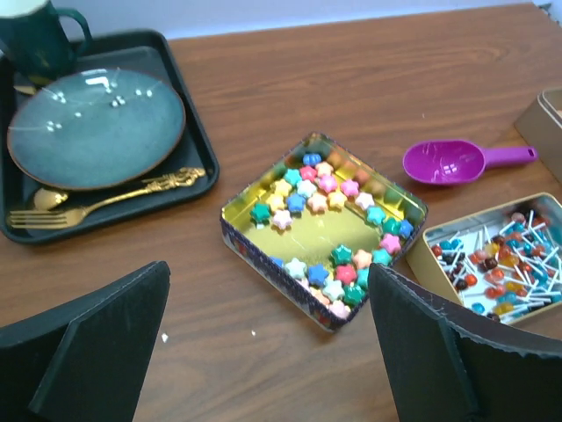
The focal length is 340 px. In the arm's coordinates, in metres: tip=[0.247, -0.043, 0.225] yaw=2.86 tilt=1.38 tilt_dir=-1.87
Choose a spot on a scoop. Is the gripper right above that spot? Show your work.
Scoop: pixel (448, 162)
Going straight down, the gripper lands at: (259, 353)
Offset right in the picture ≈ 0.245 m
Offset up in the picture ≈ 0.240 m
Picture right, in the arm's axes = (cos(yaw), sin(yaw)) = (cos(2.86), sin(2.86)) = (-0.961, 0.278)
Picture up, in the arm's axes = (-sin(yaw), cos(yaw)) = (-0.278, -0.961)
Move = offset right × picture right + offset up × picture up = 0.245 × (-0.961, 0.278) + 0.240 × (-0.278, -0.961) = (-0.302, -0.163) m
Target = tip + move = (0.247, -0.043) + (-0.302, -0.163) = (-0.055, -0.206) m
Length of the move = √((-0.302)² + (-0.163)²) = 0.343 m
Lined up (within 0.02 m)? 0.343 ≥ 0.02, so no
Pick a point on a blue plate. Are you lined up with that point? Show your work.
Blue plate: pixel (100, 127)
Going straight down, the gripper lands at: (259, 353)
Offset right in the picture ≈ -0.223 m
Offset up in the picture ≈ 0.279 m
Picture right, in the arm's axes = (cos(yaw), sin(yaw)) = (cos(2.86), sin(2.86)) = (-0.961, 0.278)
Picture up, in the arm's axes = (-sin(yaw), cos(yaw)) = (-0.278, -0.961)
Move = offset right × picture right + offset up × picture up = -0.223 × (-0.961, 0.278) + 0.279 × (-0.278, -0.961) = (0.137, -0.330) m
Target = tip + move = (0.247, -0.043) + (0.137, -0.330) = (0.384, -0.373) m
Length of the move = √(0.137² + (-0.330)²) = 0.357 m
Lined up (within 0.02 m)? 0.357 ≥ 0.02, so no
